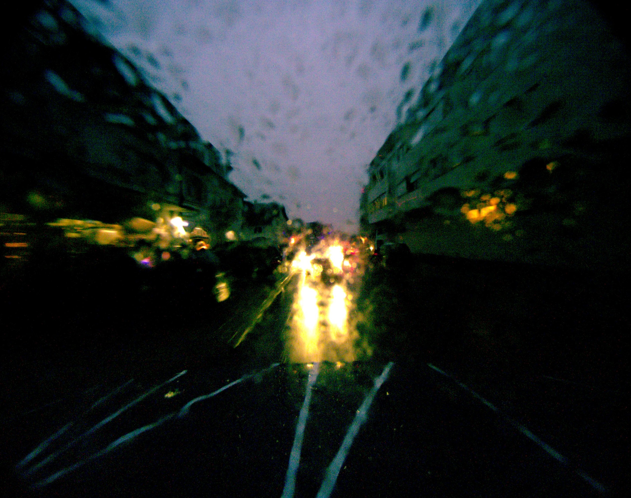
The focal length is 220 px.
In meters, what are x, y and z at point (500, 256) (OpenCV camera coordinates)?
(7.63, 0.22, 9.21)

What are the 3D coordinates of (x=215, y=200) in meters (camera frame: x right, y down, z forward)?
(-8.16, -4.13, 17.87)

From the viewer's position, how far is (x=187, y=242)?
45.6 feet

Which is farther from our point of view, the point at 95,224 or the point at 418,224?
the point at 418,224

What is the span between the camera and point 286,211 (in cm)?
4476

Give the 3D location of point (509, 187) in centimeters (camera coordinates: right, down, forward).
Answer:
(762, -252, 877)

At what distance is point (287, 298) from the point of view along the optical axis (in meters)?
7.43

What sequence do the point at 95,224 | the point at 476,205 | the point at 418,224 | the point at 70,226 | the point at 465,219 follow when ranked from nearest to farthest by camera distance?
the point at 95,224
the point at 70,226
the point at 476,205
the point at 465,219
the point at 418,224

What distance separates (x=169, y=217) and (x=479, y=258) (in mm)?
16059

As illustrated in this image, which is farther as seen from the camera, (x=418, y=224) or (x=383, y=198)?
(x=383, y=198)

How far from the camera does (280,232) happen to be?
42.5 meters

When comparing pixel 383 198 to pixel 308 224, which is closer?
pixel 383 198

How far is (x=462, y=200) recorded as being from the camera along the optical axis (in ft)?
38.2

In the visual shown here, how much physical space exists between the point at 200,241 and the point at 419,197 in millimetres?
16489

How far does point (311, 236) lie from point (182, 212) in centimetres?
5253

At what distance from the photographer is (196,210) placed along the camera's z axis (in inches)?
591

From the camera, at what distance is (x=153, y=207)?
10458 millimetres

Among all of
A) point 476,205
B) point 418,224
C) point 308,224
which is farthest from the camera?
point 308,224

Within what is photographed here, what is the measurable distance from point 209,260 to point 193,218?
11065mm

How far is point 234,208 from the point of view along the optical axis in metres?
23.2

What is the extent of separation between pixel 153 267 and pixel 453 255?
44.4 ft

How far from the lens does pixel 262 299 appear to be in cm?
717

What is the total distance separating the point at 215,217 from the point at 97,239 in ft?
31.5
